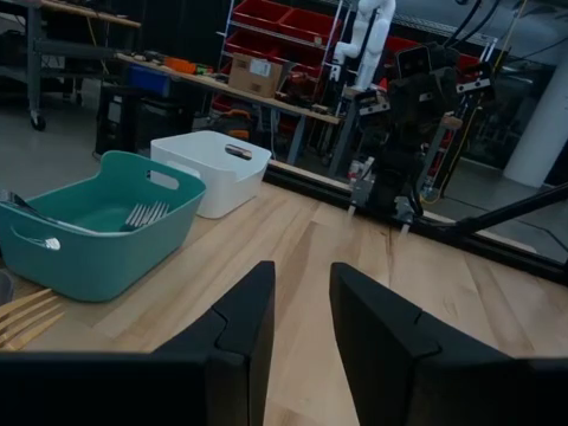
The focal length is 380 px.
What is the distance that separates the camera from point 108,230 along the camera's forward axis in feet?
1.49

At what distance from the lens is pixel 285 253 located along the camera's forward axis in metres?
0.53

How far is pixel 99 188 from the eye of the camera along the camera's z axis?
47.3cm

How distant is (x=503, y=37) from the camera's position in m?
4.27

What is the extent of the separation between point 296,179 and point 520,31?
491.9cm

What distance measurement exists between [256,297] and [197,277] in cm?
35.7

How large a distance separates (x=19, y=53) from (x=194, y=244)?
12.702 feet

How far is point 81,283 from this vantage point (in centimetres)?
32.2

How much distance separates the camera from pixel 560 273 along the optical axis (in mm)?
711

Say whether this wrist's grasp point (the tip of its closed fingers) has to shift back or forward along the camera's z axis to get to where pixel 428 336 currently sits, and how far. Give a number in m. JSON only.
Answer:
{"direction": "back", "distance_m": 0.045}

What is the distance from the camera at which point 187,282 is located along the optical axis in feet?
1.34

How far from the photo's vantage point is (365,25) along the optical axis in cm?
239.9

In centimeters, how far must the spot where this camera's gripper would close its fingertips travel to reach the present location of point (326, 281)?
39.1

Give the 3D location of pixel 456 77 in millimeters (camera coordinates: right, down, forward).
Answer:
(229, -180, 515)

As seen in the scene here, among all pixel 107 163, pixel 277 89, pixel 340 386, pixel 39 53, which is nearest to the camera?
pixel 340 386

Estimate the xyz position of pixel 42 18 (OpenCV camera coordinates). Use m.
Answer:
(-1.994, -1.603, 3.081)

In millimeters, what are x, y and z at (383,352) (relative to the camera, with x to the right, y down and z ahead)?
(18, 25, 70)

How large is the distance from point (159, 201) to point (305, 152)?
2.93 m

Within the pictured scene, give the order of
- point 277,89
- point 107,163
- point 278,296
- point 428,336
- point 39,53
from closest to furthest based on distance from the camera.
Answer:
point 428,336 < point 278,296 < point 107,163 < point 277,89 < point 39,53

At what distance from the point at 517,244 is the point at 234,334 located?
0.93 metres

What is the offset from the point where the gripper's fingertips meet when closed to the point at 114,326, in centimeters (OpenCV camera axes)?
(-15.4, 7.7, 21.5)

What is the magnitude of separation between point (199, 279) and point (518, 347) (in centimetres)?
39.6

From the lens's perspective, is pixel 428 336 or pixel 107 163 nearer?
pixel 428 336

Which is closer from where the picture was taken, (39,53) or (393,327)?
(393,327)

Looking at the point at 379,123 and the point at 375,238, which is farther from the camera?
the point at 375,238

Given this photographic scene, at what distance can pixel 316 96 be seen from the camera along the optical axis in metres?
3.06

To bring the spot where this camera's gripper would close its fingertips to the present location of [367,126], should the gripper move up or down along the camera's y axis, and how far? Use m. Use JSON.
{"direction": "up", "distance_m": 0.150}
